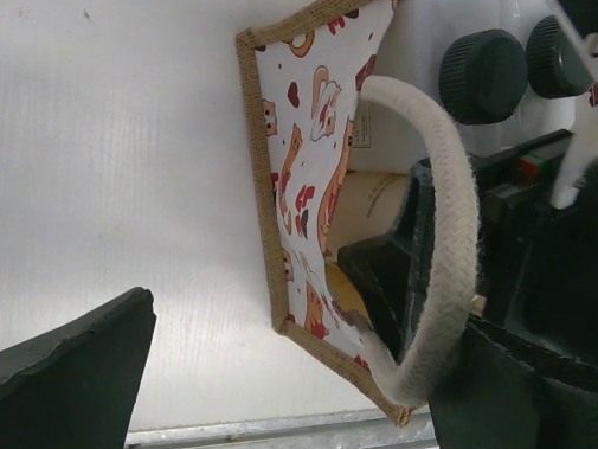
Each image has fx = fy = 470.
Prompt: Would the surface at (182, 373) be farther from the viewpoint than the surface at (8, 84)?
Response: Yes

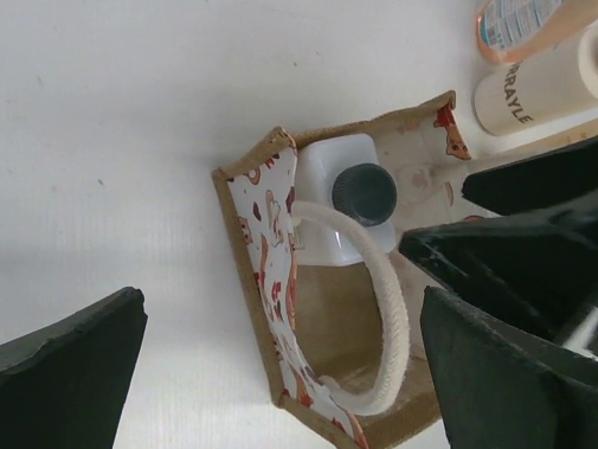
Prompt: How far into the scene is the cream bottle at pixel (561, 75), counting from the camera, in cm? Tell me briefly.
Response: 42.1 cm from the camera.

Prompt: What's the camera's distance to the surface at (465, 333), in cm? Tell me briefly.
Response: The depth is 11.1 cm.

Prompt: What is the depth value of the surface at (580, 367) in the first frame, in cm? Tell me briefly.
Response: Around 8.4 cm.

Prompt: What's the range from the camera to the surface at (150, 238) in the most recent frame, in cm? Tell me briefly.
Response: Roughly 38.4 cm from the viewpoint.

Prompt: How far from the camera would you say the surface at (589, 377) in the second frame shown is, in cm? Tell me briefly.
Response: I'd estimate 7.7 cm.

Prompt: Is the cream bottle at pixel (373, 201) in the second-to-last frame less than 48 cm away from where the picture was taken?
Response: Yes

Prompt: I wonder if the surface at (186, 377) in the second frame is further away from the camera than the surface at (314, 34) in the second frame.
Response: No

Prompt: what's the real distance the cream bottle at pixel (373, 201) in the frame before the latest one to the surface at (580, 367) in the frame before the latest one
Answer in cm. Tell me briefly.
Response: roughly 15.8 cm

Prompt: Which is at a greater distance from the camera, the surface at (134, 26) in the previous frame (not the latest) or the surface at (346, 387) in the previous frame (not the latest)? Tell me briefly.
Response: The surface at (346, 387) in the previous frame (not the latest) is further.

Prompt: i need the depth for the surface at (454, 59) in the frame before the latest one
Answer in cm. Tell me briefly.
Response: 18.6 cm or so.

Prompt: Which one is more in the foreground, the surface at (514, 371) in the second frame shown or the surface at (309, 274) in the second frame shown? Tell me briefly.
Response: That's the surface at (514, 371) in the second frame shown.

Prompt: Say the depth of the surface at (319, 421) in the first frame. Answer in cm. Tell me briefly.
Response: That's 39.8 cm.

